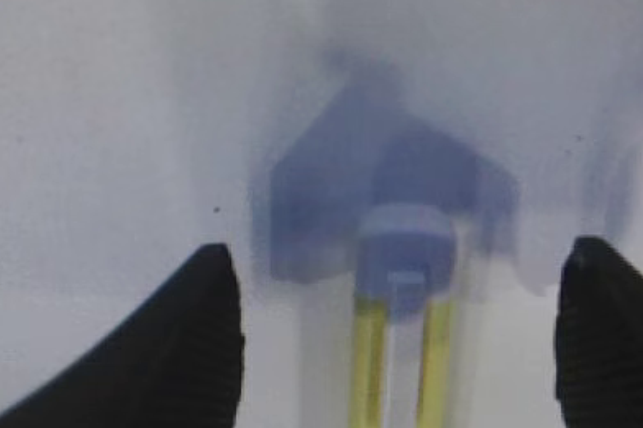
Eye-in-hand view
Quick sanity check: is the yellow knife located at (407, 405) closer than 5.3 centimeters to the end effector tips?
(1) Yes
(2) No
(1) Yes
